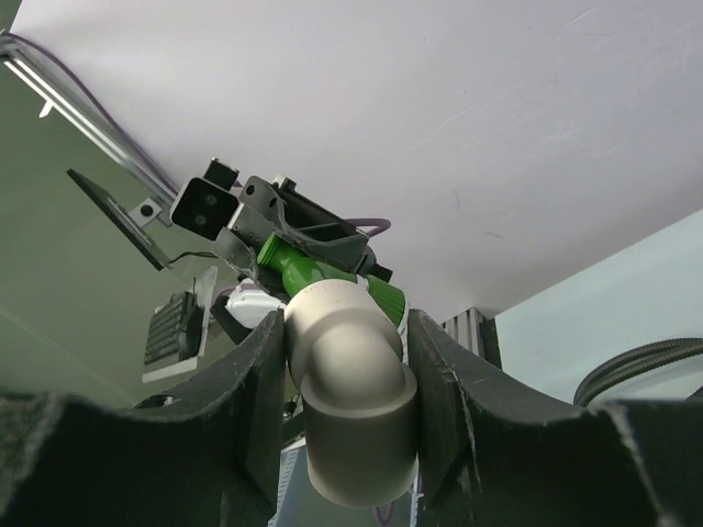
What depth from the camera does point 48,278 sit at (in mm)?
1133

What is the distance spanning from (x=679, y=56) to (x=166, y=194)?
0.83 meters

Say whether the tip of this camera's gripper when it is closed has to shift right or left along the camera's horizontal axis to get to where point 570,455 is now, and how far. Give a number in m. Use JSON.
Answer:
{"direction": "right", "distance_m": 0.020}

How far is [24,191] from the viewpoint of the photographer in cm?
92.8

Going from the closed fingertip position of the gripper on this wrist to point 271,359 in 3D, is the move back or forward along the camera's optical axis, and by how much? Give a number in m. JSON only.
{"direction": "back", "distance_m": 0.053}

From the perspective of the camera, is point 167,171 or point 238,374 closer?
point 238,374

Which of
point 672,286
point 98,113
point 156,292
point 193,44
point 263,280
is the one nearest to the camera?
point 263,280

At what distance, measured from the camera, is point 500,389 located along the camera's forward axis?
0.257 ft

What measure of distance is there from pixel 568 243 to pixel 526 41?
339 millimetres

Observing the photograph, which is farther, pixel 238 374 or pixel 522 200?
pixel 522 200

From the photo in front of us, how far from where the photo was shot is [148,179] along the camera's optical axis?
2.571ft

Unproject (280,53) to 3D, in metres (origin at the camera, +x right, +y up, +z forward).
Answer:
(-0.116, 0.327, 0.656)

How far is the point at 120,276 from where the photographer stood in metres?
1.10

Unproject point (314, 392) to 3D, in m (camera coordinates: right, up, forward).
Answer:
(-0.012, -0.036, 0.123)

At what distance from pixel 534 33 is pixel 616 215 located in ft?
1.05

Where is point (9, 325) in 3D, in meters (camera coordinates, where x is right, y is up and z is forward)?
(-1.012, -0.173, 1.238)

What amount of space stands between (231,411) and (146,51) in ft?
2.61

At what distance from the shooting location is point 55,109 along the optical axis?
77.9 centimetres

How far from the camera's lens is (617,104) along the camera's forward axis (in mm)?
614

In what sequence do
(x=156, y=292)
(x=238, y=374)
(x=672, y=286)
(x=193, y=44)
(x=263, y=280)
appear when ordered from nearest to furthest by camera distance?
1. (x=238, y=374)
2. (x=263, y=280)
3. (x=672, y=286)
4. (x=193, y=44)
5. (x=156, y=292)

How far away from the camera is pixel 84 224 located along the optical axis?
100.4 cm

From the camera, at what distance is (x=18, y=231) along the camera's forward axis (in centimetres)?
101.6

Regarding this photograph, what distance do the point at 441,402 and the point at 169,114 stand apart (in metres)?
0.80

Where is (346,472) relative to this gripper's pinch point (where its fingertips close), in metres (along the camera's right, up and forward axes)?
(-0.001, -0.040, -0.032)

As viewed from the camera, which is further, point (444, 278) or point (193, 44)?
point (444, 278)

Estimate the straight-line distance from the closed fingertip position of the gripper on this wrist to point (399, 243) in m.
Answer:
0.67

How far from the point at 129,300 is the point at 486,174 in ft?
3.20
